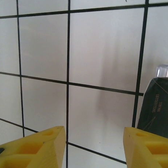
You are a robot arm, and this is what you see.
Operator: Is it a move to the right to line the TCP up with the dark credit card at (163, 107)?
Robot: Yes.
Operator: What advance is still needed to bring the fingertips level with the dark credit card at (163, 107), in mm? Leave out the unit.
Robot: 27
